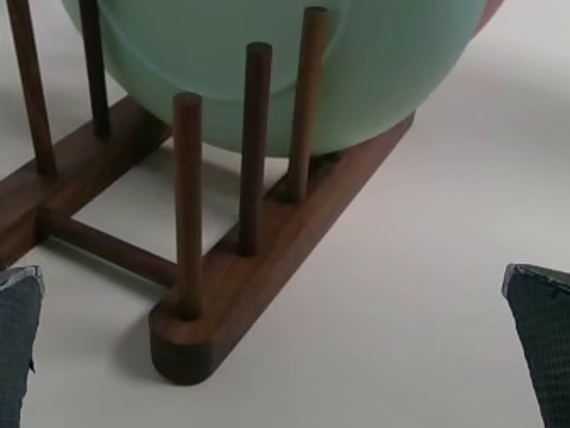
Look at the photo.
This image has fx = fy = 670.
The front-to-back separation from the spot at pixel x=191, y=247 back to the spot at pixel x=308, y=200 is 0.073 meters.
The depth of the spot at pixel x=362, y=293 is 0.257 meters.
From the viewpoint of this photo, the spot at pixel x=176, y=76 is 0.278 meters away.
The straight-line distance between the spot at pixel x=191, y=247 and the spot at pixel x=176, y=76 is 0.104 meters.
